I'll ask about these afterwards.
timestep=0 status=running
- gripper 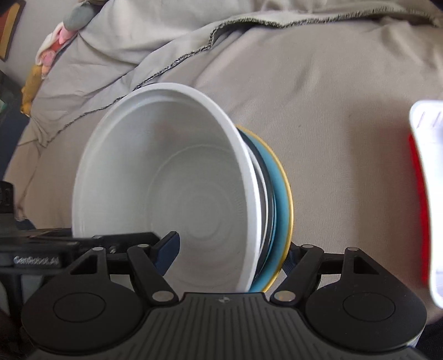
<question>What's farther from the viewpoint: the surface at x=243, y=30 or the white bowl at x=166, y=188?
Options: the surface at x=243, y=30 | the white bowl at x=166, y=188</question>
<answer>the surface at x=243, y=30</answer>
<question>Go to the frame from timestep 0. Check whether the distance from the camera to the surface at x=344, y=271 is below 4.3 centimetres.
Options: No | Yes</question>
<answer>No</answer>
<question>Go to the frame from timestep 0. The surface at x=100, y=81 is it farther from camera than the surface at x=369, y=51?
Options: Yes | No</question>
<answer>Yes</answer>
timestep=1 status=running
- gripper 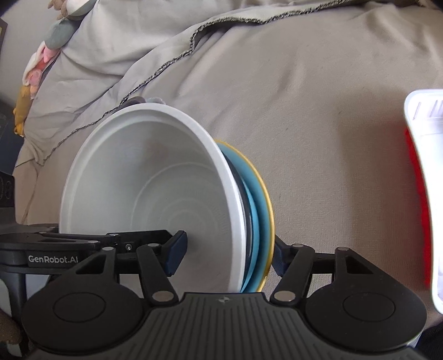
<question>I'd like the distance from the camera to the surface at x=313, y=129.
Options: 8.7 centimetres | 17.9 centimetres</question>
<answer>17.9 centimetres</answer>
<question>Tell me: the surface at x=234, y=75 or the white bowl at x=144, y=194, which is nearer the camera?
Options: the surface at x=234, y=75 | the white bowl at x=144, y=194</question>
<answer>the white bowl at x=144, y=194</answer>
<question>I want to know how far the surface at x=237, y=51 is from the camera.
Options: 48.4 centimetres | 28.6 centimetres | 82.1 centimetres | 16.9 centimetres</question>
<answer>28.6 centimetres</answer>
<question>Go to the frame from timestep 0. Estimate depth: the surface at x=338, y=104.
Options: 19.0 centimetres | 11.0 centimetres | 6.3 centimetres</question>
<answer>19.0 centimetres</answer>
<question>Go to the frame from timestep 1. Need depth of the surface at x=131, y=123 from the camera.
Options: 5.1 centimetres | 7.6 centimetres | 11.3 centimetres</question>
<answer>11.3 centimetres</answer>
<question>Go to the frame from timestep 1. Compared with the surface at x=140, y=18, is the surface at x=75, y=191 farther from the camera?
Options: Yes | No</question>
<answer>No</answer>
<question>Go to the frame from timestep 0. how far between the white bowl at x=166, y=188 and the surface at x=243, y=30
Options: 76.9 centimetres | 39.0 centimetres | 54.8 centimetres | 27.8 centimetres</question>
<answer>39.0 centimetres</answer>
